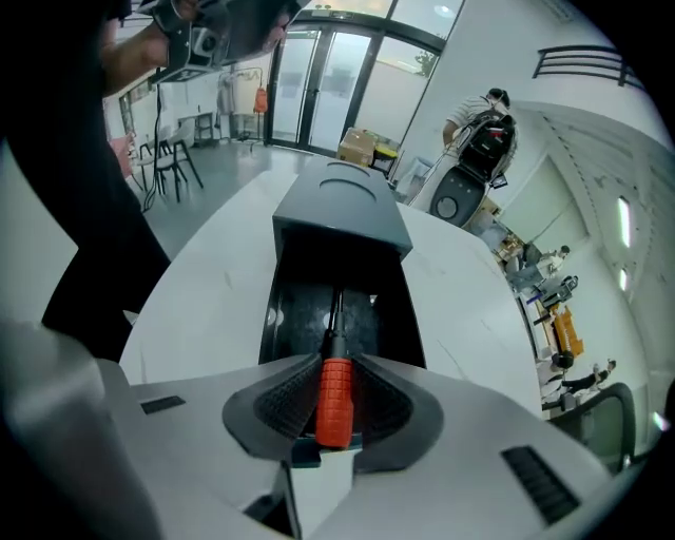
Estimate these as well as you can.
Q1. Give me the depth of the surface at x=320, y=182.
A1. around 199 mm

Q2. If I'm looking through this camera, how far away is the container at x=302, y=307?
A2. around 171 mm

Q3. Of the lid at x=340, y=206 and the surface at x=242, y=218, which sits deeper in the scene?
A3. the surface at x=242, y=218

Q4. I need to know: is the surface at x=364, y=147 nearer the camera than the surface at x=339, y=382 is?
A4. nope

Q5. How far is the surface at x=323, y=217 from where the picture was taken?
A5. around 154 mm

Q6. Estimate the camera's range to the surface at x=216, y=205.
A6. around 1420 mm

